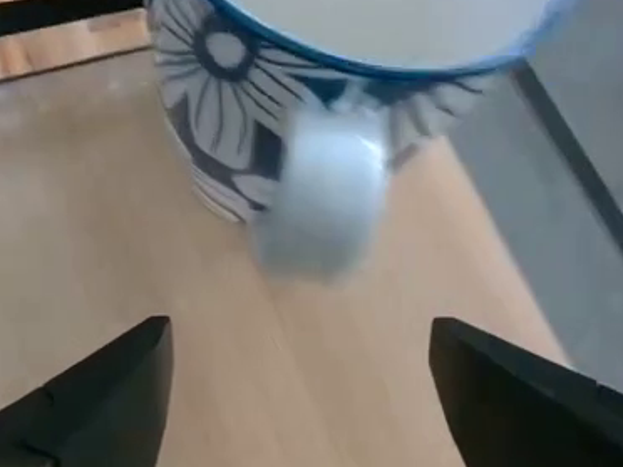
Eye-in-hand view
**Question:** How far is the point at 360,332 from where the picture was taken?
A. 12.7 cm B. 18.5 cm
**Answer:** B

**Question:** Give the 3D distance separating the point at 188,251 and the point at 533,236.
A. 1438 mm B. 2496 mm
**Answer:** A

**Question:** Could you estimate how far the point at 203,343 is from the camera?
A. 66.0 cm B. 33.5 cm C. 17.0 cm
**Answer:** C

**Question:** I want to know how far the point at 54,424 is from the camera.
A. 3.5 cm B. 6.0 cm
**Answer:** B

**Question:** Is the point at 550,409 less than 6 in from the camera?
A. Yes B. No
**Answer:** A

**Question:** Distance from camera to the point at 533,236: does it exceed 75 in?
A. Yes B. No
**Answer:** B

